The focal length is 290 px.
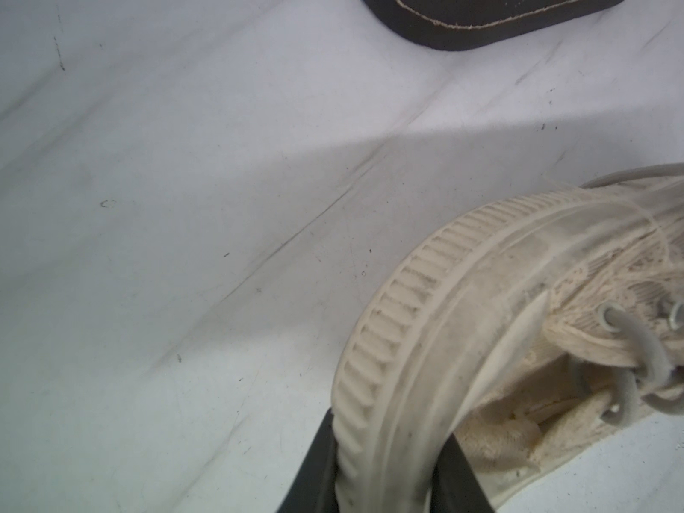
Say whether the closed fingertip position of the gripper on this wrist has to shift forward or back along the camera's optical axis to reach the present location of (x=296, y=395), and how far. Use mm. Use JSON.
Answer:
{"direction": "forward", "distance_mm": 56}

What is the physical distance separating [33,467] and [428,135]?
23.7 centimetres

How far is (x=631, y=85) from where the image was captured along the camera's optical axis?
16.2 cm

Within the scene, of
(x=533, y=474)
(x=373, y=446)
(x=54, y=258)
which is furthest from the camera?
(x=54, y=258)

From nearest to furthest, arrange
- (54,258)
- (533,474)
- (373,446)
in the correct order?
(373,446) < (533,474) < (54,258)

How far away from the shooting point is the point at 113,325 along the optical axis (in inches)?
5.80

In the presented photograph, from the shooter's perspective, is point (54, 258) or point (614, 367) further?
point (54, 258)

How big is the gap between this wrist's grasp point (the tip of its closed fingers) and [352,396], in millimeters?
32

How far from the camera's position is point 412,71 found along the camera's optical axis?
0.156 metres

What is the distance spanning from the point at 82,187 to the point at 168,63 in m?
0.068

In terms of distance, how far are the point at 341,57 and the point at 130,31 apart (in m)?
0.101

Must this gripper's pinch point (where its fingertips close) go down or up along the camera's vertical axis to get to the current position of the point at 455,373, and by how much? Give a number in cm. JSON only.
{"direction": "up", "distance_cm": 2.6}

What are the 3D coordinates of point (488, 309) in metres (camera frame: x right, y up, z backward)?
(0.034, -0.011, -0.063)

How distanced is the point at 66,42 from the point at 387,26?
0.154 metres

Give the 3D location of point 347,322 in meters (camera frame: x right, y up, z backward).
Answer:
(0.004, -0.032, -0.152)

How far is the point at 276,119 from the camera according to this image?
0.153 metres

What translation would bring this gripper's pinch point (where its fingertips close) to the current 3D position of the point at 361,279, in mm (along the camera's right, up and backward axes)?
(0, 39, -58)

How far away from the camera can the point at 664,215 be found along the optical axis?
0.248ft

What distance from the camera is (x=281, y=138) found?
0.152 meters

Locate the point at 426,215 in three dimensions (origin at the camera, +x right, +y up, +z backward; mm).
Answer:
(47, 21, -155)

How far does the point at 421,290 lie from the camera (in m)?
0.071

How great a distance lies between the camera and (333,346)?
0.152 m

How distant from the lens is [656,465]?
15.9cm

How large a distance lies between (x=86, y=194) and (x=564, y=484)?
294mm

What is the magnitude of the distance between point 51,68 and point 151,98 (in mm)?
43

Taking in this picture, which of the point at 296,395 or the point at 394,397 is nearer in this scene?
the point at 394,397

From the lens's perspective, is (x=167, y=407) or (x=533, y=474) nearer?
(x=533, y=474)
